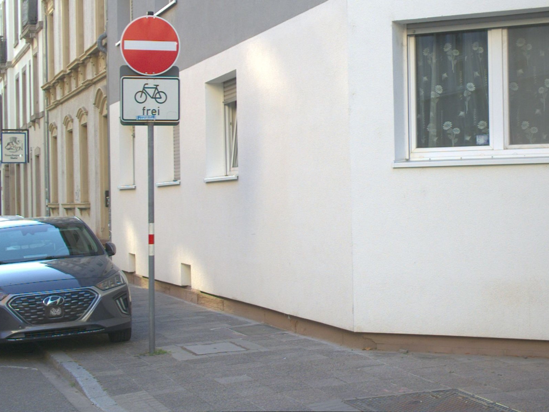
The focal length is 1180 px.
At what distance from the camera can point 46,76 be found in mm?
35766

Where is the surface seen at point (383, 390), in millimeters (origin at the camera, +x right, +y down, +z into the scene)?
(882, 1486, 9507)

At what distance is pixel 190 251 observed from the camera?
17779 millimetres

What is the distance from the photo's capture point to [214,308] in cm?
1672

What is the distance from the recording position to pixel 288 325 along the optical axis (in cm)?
1355

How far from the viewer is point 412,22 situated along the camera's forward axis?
10.7 metres

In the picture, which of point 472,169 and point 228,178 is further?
point 228,178

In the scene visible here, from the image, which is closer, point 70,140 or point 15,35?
point 70,140

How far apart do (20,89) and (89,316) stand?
32889 millimetres

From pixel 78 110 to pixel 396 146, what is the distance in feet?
66.0

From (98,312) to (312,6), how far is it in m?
3.88

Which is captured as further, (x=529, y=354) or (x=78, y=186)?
(x=78, y=186)

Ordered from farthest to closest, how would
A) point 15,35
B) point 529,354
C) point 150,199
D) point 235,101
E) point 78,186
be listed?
1. point 15,35
2. point 78,186
3. point 150,199
4. point 235,101
5. point 529,354

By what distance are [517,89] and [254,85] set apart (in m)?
4.46

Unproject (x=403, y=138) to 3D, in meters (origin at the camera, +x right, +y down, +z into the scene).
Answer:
(1.19, -0.62, 10.85)

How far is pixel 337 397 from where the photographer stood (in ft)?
30.5

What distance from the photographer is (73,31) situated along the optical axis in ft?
100

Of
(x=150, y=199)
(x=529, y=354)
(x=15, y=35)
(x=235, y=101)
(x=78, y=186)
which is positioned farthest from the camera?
(x=15, y=35)

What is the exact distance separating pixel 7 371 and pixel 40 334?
0.52 m

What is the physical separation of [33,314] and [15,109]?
37144 millimetres

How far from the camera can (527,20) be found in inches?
414

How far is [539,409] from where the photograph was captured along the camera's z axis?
8.62m

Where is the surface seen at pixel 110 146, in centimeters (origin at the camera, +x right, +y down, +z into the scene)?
(-357, -128, 2562)
